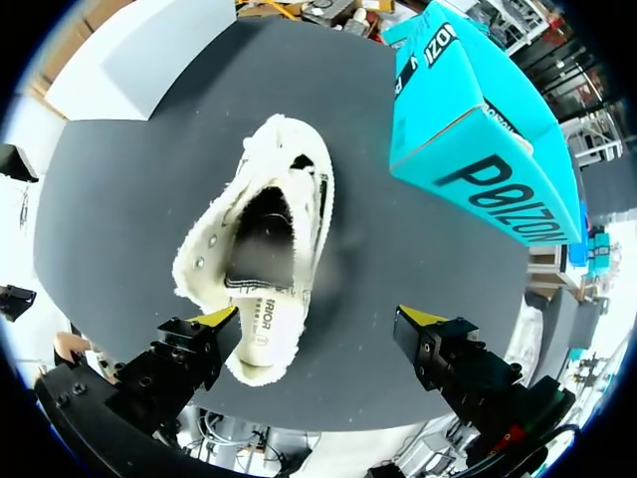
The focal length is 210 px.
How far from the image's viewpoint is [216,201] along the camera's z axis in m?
0.128

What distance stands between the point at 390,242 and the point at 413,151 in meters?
0.107

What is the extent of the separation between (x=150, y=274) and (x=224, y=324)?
19.2 cm

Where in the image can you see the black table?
(118, 179)

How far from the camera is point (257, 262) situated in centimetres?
14.3

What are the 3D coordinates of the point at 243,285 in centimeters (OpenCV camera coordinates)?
(-5.0, 3.3, 13.1)

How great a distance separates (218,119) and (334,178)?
169 millimetres

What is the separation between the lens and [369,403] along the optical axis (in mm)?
221

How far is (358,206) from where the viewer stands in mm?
235

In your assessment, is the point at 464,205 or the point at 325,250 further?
the point at 464,205

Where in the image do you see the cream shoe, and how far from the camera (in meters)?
(263, 260), 0.145 meters

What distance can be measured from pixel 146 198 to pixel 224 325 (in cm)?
22.4

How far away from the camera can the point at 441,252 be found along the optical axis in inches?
9.84

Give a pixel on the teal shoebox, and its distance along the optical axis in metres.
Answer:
[478,129], 0.112 metres

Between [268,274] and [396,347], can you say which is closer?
[268,274]

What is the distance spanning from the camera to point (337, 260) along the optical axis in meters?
0.227

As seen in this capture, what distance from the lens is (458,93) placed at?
0.112 m

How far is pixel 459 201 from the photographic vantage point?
0.243 metres

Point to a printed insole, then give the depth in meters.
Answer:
(267,324), 0.187 meters

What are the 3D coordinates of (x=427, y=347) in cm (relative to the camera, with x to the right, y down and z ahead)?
(4.5, 4.6, 7.0)

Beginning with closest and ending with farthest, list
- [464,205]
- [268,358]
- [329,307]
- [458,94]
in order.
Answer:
[458,94], [268,358], [329,307], [464,205]
